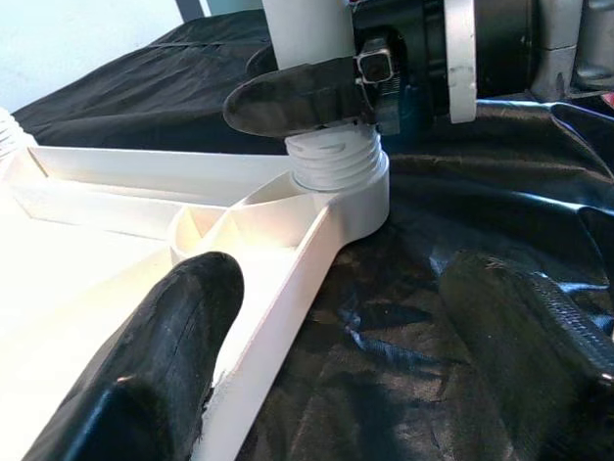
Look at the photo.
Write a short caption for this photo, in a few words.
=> Robot gripper holding a white threaded leg
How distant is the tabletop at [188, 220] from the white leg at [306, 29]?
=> 112mm
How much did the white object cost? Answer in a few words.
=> Can't tell from the photo
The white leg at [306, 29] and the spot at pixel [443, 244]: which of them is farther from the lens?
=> The spot at pixel [443, 244]
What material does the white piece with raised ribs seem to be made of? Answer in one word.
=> Plastic
